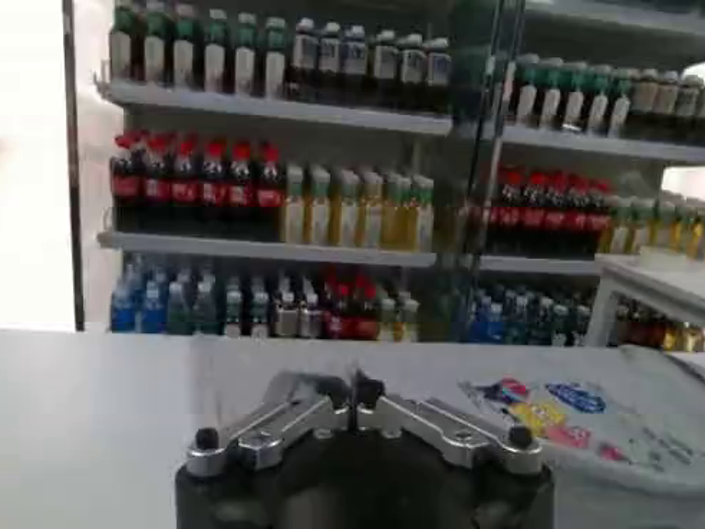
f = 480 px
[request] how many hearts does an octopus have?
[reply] Three
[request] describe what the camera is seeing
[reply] A gripper faces a white surface with shelves of bottled drinks behind it and a pale item with colorful printed graphics on the right.
[request] Which is more close to camera, the point seen at (x=635, y=416) or point (x=600, y=143)?
[reply] the point seen at (x=635, y=416)
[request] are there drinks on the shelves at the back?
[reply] Yes, rows of bottles
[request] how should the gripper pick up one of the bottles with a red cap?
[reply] Grip the body gently, keep it upright
